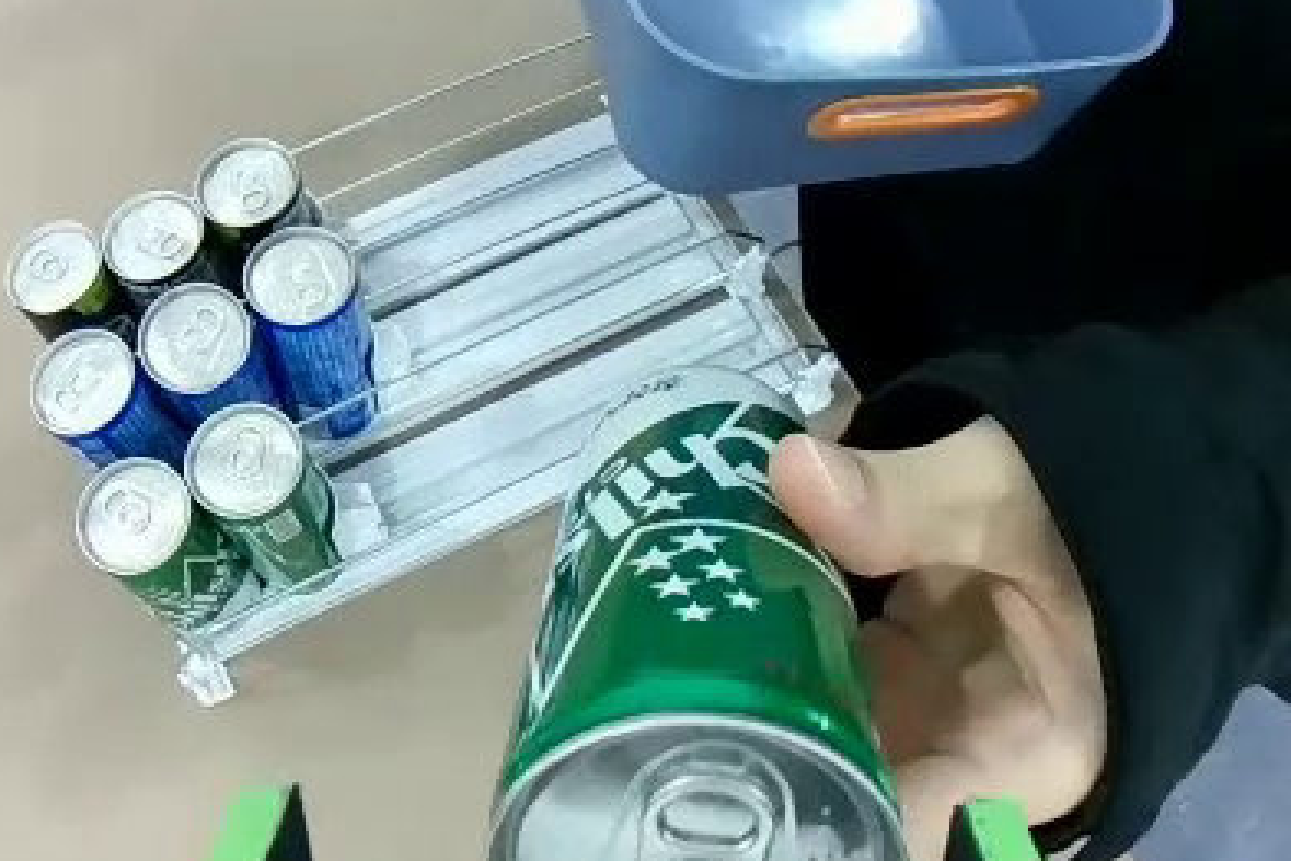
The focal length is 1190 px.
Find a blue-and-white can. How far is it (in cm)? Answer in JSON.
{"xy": [297, 280], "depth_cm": 51.7}
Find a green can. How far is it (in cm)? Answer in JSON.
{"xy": [142, 530], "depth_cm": 47.4}
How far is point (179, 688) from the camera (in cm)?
59.2
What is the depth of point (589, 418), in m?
0.643
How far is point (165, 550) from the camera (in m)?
0.473
